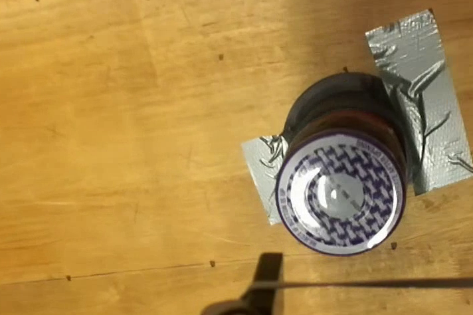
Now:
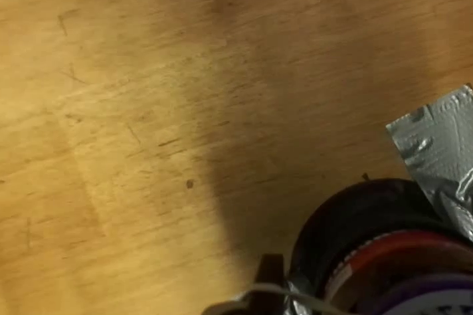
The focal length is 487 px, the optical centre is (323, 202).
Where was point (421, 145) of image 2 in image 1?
[388, 51]
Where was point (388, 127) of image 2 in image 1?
[367, 34]
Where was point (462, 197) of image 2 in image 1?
[412, 94]
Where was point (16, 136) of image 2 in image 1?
[103, 4]
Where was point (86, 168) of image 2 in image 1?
[150, 35]
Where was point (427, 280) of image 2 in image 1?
[341, 125]
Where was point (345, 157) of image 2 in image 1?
[333, 53]
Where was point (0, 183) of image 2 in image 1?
[90, 37]
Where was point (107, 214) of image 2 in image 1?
[162, 70]
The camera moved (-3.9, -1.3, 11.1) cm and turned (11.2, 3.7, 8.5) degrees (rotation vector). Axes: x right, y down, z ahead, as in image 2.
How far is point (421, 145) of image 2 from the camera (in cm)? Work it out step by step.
Same point in image 1: (388, 51)
Lens distortion: small
With the camera's turn undone = (388, 51) rotated by (-11.2, -3.7, -8.5) degrees = (339, 146)
Parallax in x = 339 − 421 = -82 px
Pixels from centre = 339 − 323 = 16 px
Depth = (focal length × move right − pixels from centre × move ahead) ÷ parallax = (487 × (-3.9) − 16 × 11.1) ÷ (-82) = (-1899.3 − 177.6) ÷ (-82) = -2076.9 ÷ (-82) = 25.3 cm
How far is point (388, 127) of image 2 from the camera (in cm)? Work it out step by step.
Same point in image 1: (367, 34)
Lens distortion: small
With the camera's turn undone = (367, 34) rotated by (-11.2, -3.7, -8.5) degrees = (317, 133)
Parallax in x = 317 − 388 = -71 px
Pixels from centre = 317 − 323 = -6 px
Depth = (focal length × move right − pixels from centre × move ahead) ÷ parallax = (487 × (-3.9) − (-6) × 11.1) ÷ (-71) = (-1899.3 − (-66.6)) ÷ (-71) = -1832.7 ÷ (-71) = 25.8 cm
